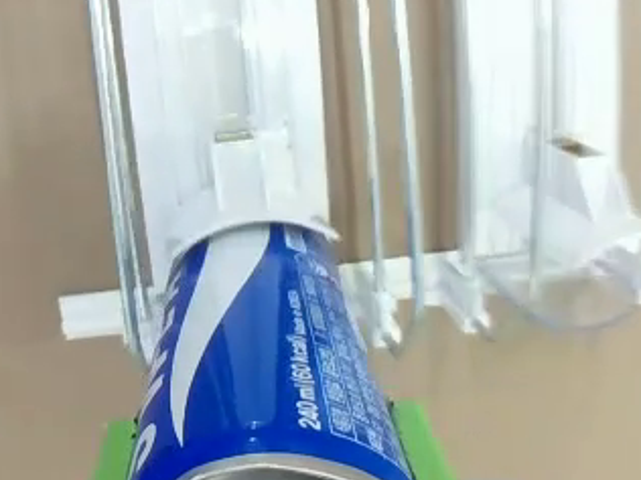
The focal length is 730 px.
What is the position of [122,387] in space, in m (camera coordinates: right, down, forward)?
(-0.077, 0.058, 0.275)

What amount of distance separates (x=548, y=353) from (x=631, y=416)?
0.222 ft

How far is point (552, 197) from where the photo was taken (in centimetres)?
24.8

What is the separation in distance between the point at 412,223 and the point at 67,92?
0.132m

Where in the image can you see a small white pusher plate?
(250,165)

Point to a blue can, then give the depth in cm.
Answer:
[266,424], 10.9 cm

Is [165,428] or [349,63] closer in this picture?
[165,428]

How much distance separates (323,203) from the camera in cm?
25.7

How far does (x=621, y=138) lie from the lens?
0.281 meters

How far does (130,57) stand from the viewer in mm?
231

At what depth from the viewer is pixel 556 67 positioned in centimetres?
25.9

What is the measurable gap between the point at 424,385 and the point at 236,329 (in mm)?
179

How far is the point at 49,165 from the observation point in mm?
242

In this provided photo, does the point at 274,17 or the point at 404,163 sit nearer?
the point at 274,17

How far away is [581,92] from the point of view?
264 mm

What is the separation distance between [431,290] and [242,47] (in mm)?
117

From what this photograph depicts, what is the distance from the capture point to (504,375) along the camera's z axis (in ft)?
1.005

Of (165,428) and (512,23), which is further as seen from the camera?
(512,23)

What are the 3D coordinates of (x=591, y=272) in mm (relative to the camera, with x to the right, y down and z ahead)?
(108, 13, 279)
